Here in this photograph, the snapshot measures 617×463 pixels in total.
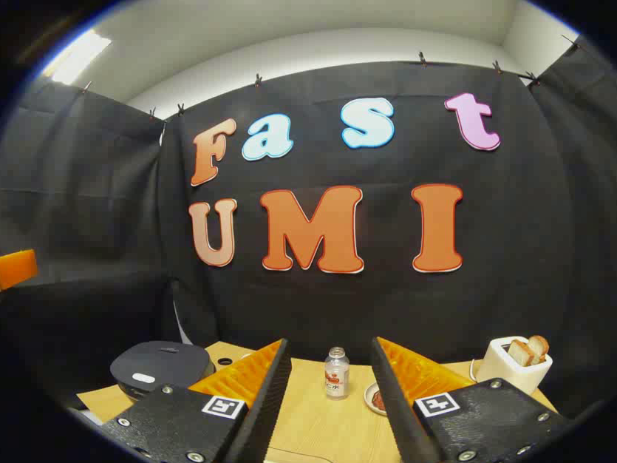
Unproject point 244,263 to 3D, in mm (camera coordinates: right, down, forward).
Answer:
(-252, 141, 897)

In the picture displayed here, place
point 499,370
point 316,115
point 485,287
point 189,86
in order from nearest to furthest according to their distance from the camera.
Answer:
point 499,370 → point 485,287 → point 316,115 → point 189,86

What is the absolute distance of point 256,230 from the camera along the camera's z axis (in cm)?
87.8

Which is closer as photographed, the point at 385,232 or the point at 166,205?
the point at 385,232

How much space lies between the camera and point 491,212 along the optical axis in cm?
60.0

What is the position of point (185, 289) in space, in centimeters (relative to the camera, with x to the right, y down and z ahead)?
(-61.1, 31.7, 102.8)

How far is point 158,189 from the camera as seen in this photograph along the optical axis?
1.045 metres

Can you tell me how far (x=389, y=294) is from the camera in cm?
71.1

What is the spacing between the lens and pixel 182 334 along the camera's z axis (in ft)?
3.465

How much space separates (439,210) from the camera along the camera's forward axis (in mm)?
663

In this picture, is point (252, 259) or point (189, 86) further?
point (189, 86)

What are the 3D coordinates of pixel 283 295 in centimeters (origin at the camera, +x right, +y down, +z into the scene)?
(-9.4, 26.4, 83.9)

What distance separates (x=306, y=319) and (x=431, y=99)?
1032mm

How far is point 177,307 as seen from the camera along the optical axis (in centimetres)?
105.7

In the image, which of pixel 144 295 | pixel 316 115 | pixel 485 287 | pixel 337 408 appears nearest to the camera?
pixel 337 408

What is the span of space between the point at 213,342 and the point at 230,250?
544 mm

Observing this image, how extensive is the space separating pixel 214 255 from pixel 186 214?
0.282 m

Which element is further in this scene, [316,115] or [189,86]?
[189,86]

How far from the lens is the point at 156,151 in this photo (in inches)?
41.60

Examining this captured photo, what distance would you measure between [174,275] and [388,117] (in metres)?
1.237

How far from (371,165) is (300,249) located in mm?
402

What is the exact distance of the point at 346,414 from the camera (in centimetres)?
41.9

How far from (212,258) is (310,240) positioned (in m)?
0.458
